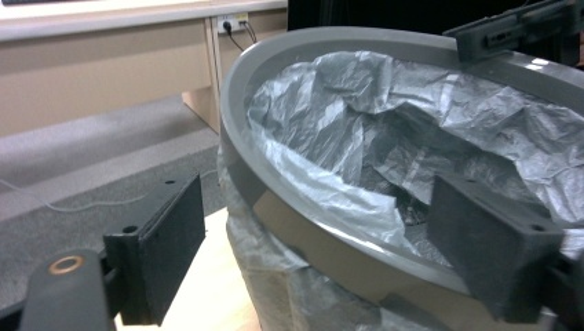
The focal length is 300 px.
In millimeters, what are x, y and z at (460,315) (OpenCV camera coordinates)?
(46, 40, 80)

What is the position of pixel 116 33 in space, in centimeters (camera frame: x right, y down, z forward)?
(-73.1, -55.0, 123.6)

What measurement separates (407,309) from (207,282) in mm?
348

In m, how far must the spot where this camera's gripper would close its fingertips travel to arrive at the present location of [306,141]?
0.123

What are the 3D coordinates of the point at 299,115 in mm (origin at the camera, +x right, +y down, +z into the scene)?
(6, -38, 226)

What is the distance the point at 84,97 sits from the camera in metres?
1.276

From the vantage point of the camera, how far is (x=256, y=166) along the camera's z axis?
0.345 feet

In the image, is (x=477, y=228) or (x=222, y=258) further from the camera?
(x=222, y=258)

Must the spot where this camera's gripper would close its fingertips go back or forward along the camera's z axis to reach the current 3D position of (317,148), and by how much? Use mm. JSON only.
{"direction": "forward", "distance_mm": 131}

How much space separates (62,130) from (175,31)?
1.052 metres

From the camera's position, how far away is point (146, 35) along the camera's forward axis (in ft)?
4.292

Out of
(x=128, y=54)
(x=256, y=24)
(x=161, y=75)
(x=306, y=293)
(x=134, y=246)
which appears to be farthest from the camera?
(x=256, y=24)

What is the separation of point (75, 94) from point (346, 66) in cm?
140.3

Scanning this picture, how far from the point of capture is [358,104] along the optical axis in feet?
0.875

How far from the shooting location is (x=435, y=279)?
3.12 inches

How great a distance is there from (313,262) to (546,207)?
7.83 inches

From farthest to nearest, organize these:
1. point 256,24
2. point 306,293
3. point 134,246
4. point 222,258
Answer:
point 256,24
point 222,258
point 306,293
point 134,246

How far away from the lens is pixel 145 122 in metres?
1.924

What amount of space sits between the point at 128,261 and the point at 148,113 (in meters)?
2.194

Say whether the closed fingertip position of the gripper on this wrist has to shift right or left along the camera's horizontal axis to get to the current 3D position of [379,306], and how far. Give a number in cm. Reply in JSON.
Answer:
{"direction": "right", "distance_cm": 1.9}

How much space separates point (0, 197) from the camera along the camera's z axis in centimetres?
133.9

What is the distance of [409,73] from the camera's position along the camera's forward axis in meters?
0.267

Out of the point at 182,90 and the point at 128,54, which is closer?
the point at 128,54

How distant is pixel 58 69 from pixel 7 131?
1.038ft

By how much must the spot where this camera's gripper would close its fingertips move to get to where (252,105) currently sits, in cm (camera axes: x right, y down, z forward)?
(-3.4, -4.5, 7.2)

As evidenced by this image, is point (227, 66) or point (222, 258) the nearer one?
point (222, 258)

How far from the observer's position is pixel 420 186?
281 mm
